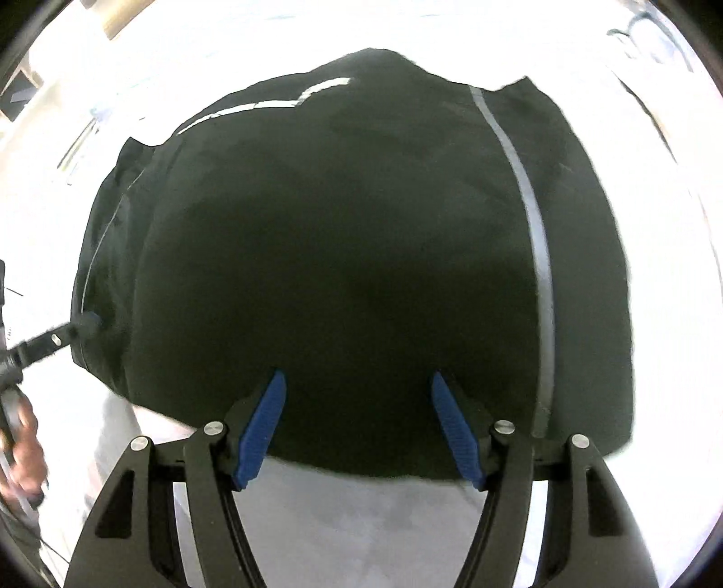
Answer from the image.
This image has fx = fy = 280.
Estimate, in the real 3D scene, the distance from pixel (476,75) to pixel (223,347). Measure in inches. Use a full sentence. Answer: The distance of pixel (476,75) from pixel (223,347) is about 15.2 inches.
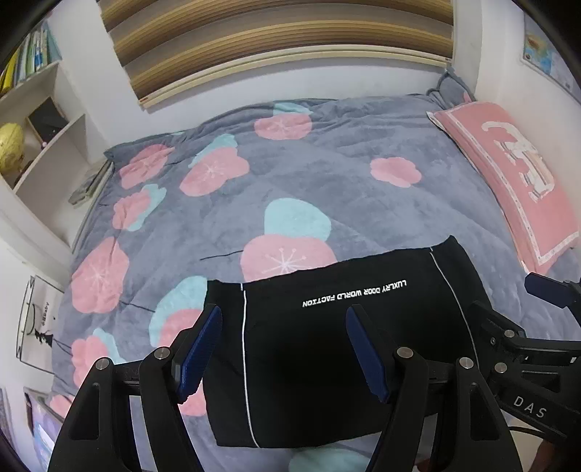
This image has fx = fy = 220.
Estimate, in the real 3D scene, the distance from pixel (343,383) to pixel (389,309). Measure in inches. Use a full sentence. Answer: The distance of pixel (343,383) from pixel (389,309) is about 5.4 inches.
